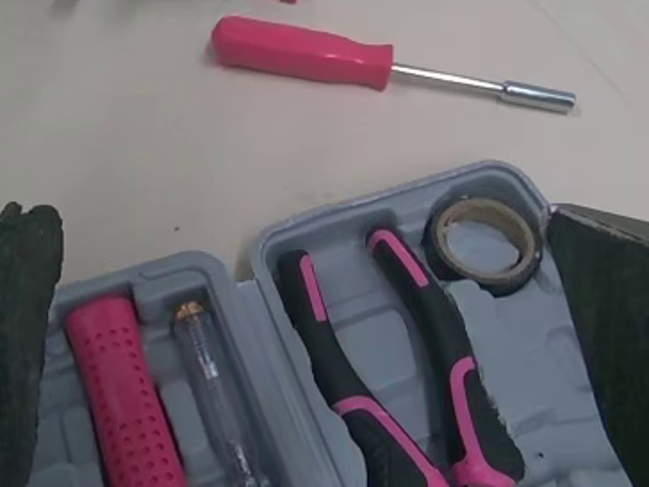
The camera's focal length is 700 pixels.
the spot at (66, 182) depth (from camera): 28.6 cm
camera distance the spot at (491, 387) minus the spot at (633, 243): 16.9 cm
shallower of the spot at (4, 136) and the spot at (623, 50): the spot at (4, 136)
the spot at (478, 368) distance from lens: 25.1 cm
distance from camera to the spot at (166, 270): 25.0 cm
